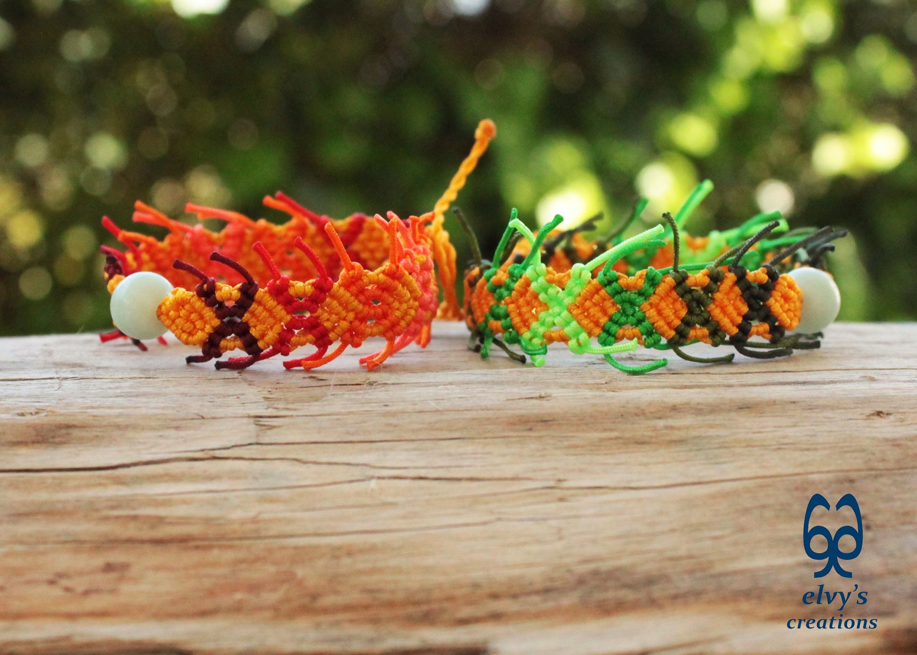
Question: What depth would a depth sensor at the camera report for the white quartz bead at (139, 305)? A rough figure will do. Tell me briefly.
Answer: Roughly 188 millimeters from the viewpoint.

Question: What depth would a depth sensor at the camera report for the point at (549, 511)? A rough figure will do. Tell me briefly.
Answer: Roughly 147 millimeters from the viewpoint.

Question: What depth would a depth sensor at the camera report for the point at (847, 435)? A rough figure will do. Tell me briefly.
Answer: Roughly 160 millimeters from the viewpoint.

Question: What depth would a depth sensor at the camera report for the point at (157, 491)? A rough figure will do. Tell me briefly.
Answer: Roughly 148 millimeters from the viewpoint.

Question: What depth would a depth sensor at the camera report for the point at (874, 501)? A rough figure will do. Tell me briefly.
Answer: Roughly 152 millimeters from the viewpoint.

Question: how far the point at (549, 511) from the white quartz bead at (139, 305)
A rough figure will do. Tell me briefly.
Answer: 85 millimeters or so.

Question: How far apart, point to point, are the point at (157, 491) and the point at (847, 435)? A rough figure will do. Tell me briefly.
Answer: Estimated: 100 millimeters.

